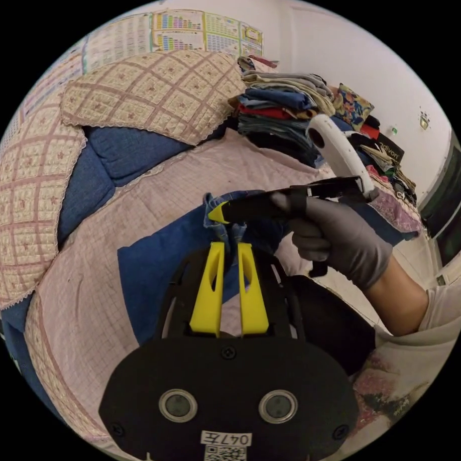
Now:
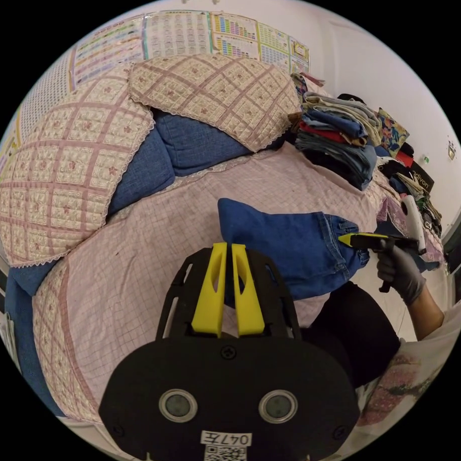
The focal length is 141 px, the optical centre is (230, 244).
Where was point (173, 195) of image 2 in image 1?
[110, 210]
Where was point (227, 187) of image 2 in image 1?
[158, 191]
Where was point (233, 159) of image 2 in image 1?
[172, 157]
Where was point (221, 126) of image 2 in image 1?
[150, 126]
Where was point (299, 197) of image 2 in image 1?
[235, 187]
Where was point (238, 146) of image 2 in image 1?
[173, 143]
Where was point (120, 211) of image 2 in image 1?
[70, 235]
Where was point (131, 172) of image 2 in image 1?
[69, 197]
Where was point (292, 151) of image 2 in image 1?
[235, 138]
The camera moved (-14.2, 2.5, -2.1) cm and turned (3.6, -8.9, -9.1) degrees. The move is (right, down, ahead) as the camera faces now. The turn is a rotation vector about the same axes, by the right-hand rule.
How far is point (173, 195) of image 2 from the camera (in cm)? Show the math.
Same point in image 1: (110, 210)
Lens distortion: too large to triangulate
Estimated depth ~ 50.0 cm
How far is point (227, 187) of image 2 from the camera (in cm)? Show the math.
Same point in image 1: (158, 191)
Lens distortion: too large to triangulate
Estimated depth ~ 51.1 cm
